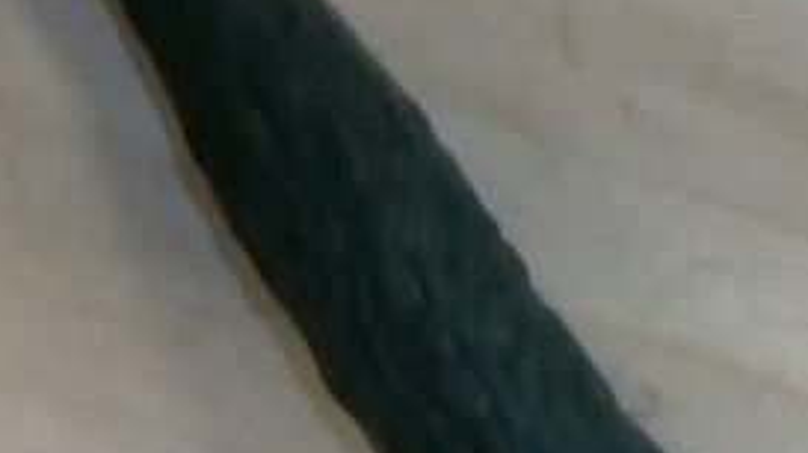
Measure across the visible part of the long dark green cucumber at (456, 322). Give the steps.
Real span ≈ 3.6 cm
Edge pixels: (344, 410), (524, 270)
Span in pixels = √((524 − 344)² + (410 − 270)²) = 228 px
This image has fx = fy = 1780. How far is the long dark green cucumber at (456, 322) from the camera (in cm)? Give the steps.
Distance = focal length × real span ÷ span in pixels = 1780 × 3.6 ÷ 228 = 28.1 cm
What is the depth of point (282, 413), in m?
0.301
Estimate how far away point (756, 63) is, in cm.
31.1
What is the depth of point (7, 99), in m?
0.316
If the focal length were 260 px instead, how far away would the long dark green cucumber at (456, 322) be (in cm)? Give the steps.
Distance = focal length × real span ÷ span in pixels = 260 × 3.6 ÷ 228 = 4.1 cm
